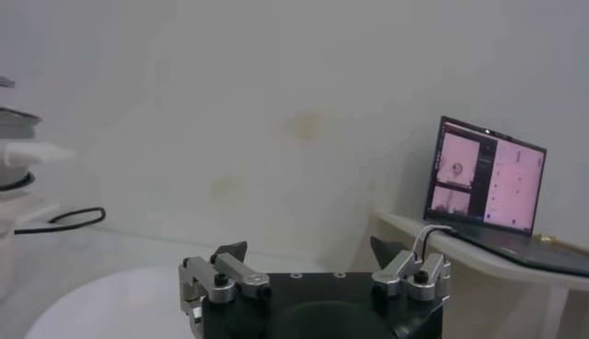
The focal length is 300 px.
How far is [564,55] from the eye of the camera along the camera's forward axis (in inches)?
34.70

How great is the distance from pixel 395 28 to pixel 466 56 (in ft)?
0.725

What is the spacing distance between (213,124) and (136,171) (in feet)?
0.631

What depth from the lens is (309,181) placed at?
2.438 ft

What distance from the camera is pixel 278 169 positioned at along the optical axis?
723mm

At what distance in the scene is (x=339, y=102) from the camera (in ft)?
2.445

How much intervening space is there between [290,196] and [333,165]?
0.435 ft

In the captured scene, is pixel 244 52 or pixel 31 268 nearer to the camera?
pixel 31 268

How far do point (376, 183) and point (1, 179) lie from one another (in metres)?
0.698

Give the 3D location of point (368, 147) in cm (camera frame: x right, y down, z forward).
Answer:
(18.2, -6.9, 77.2)

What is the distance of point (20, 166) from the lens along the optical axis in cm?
29.3

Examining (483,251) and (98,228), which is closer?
(483,251)

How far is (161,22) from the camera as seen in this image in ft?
2.111

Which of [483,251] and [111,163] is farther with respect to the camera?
[111,163]

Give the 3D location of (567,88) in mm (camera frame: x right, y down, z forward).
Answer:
(806, -257, 895)

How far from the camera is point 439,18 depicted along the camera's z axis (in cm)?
78.7

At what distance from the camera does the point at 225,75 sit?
2.235 ft
